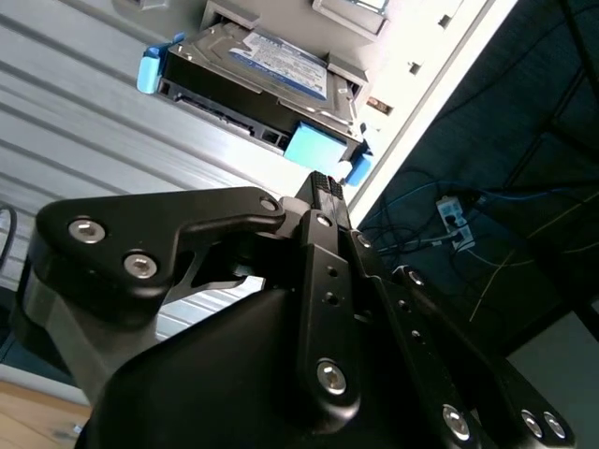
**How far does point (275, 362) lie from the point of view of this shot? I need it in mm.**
About 71 millimetres.

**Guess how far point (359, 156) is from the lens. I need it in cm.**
Around 18.2 centimetres.

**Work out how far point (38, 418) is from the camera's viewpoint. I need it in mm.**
Around 894 millimetres.

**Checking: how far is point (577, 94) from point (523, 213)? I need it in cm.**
Somewhere around 40.4 centimetres.

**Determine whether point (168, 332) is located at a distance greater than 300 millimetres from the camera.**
Yes.

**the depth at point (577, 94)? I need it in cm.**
It's roughly 106.9 centimetres from the lens.

